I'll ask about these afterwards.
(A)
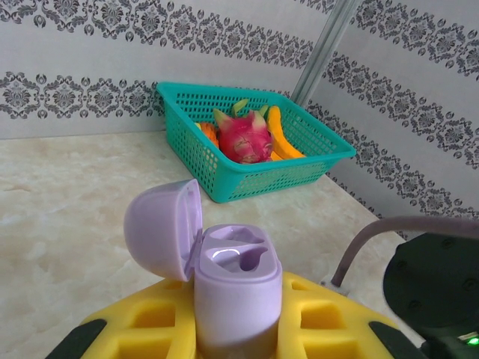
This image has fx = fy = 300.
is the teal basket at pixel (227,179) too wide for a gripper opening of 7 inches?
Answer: yes
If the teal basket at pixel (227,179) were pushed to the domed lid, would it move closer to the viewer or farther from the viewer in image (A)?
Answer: closer
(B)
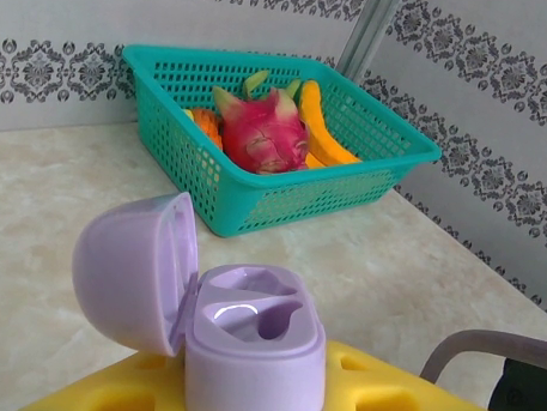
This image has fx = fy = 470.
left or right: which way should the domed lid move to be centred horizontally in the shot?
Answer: right
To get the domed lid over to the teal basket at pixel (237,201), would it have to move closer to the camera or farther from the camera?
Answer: farther
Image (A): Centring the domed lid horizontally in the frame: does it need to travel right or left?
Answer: right
